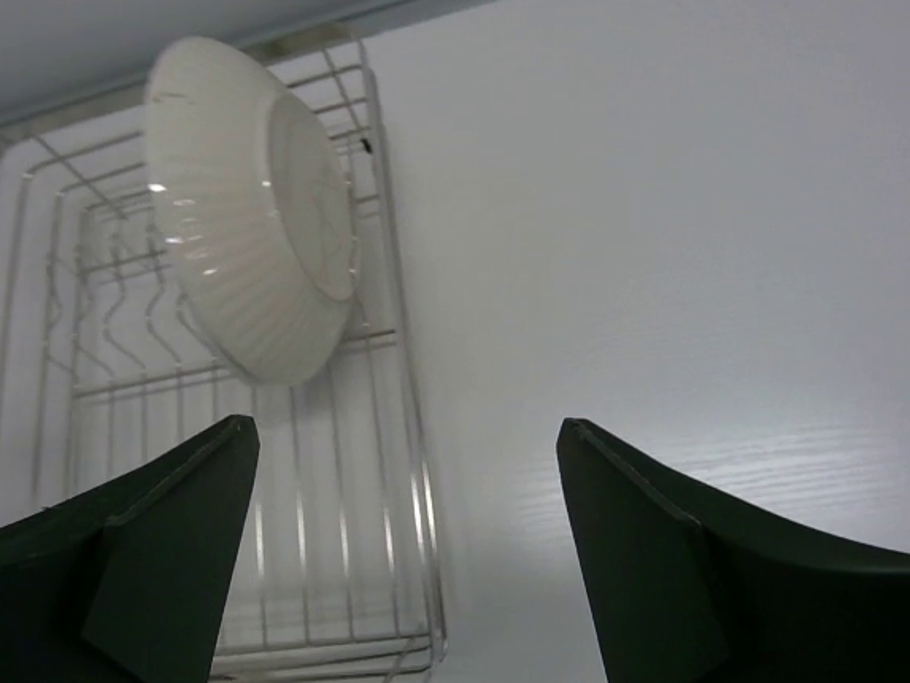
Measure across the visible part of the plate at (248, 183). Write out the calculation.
Physical size ≈ 19.7 cm
Edge pixels: (193, 37), (312, 376)
Size in pixels = √((312 − 193)² + (376 − 37)²) = 359 px
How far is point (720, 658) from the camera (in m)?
0.07
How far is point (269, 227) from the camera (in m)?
0.32
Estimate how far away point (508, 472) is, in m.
0.41
